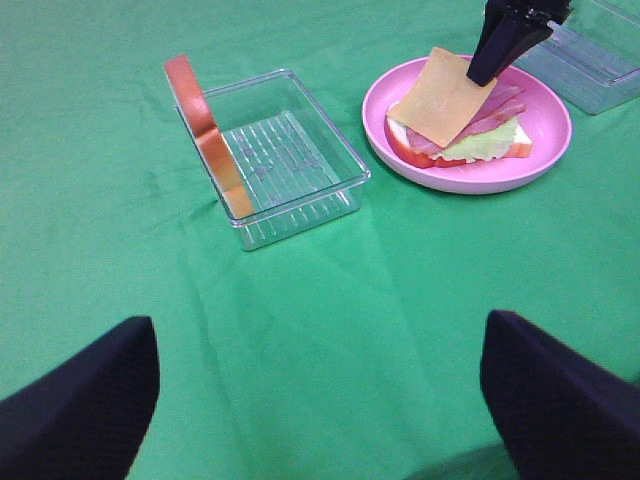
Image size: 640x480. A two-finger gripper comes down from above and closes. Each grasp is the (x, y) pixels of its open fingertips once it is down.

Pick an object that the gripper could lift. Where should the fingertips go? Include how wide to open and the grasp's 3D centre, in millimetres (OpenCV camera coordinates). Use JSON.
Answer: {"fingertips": [[150, 126], [219, 78]], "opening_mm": 79, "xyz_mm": [-110, -98, 415]}

